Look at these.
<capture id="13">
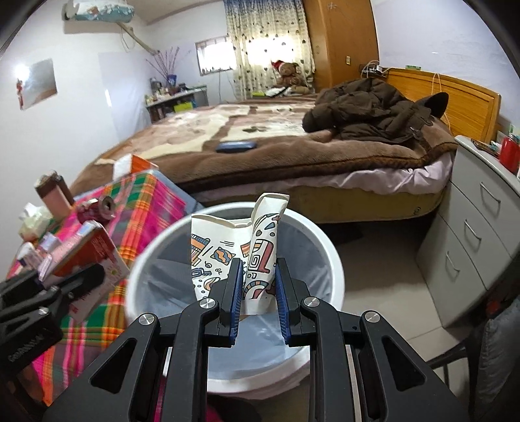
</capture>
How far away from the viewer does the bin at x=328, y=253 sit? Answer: 19.7 cm
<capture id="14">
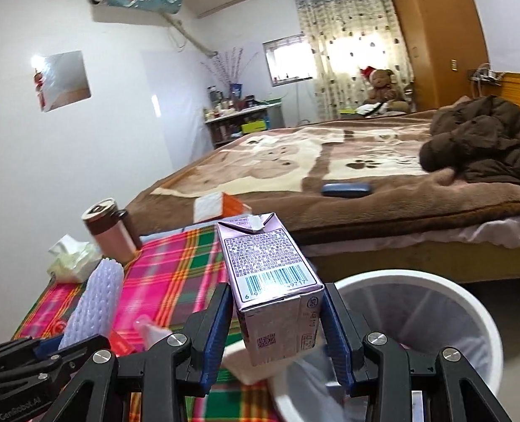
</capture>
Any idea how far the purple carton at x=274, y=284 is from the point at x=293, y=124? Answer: 278.1 cm
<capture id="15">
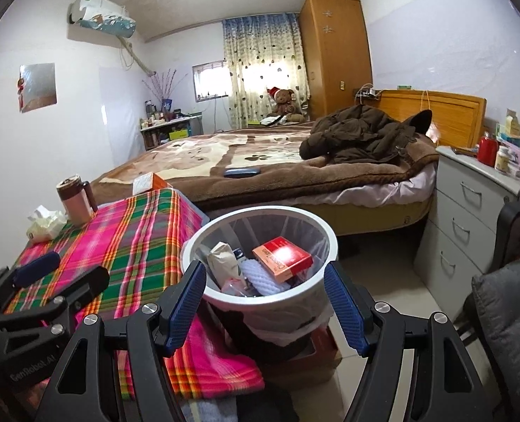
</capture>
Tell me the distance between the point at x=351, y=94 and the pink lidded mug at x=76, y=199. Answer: 222.2 cm
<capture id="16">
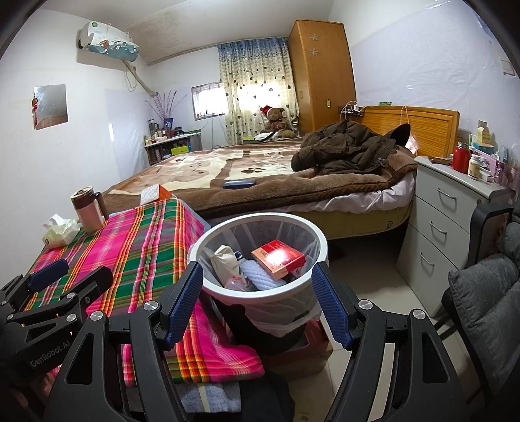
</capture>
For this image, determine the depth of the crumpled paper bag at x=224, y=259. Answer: 35.9 cm
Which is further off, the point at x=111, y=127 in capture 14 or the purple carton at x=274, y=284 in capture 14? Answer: the point at x=111, y=127 in capture 14
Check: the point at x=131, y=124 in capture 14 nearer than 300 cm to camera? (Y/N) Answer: Y
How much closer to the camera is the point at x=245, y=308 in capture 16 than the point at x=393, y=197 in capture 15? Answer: 41.7 cm
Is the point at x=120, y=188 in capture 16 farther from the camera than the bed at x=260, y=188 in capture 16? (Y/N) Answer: Y
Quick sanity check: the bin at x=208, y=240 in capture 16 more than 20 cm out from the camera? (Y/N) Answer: Y
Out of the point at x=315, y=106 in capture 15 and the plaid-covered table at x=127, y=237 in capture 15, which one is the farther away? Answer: the point at x=315, y=106 in capture 15
